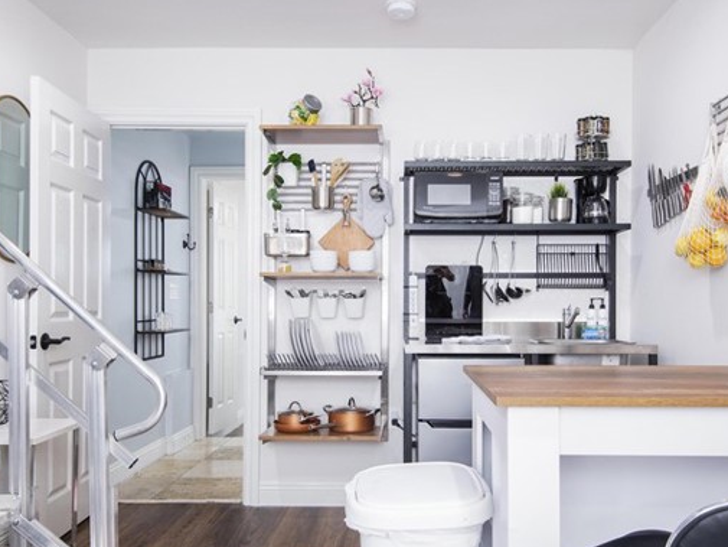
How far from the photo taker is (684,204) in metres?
2.89

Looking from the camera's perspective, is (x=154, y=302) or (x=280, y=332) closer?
(x=280, y=332)

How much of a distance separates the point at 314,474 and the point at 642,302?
2.06 m

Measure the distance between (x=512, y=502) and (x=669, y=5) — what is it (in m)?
2.84

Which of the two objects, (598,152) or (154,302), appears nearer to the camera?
(598,152)

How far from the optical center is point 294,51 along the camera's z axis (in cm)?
388

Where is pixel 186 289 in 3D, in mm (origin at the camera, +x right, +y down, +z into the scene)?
(-1467, 156, 5607)

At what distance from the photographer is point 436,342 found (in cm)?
366

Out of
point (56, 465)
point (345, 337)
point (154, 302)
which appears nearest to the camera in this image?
point (56, 465)

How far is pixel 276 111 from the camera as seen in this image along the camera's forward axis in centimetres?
386

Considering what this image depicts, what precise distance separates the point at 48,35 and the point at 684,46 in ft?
10.2

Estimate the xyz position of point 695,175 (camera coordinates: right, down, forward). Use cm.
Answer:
(143, -41, 280)

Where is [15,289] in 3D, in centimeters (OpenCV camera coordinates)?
(-116, 6, 228)

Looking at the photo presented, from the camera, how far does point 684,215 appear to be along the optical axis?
9.57 ft

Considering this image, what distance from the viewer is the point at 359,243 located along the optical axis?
3.74 m

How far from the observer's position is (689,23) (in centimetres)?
299

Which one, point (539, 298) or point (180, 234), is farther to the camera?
point (180, 234)

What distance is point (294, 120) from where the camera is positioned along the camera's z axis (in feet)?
12.1

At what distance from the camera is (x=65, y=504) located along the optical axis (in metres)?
3.29

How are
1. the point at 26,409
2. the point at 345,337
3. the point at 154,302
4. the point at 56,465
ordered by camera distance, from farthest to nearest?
the point at 154,302
the point at 345,337
the point at 56,465
the point at 26,409

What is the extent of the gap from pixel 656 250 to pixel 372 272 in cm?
147

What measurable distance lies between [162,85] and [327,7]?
1155mm

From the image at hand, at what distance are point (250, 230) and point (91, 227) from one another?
0.82 meters
